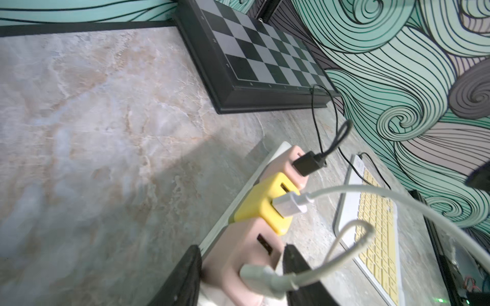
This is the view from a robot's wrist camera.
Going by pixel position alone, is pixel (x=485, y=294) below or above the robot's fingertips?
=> Below.
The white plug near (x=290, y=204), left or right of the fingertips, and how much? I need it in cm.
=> 3.2 cm right.
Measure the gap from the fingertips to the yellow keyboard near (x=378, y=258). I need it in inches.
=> 11.7 in.
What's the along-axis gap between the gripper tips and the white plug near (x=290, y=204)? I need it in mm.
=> 26 mm.
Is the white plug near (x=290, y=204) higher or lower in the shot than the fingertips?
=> Higher.
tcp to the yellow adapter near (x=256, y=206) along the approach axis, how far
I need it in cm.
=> 2.9 cm.
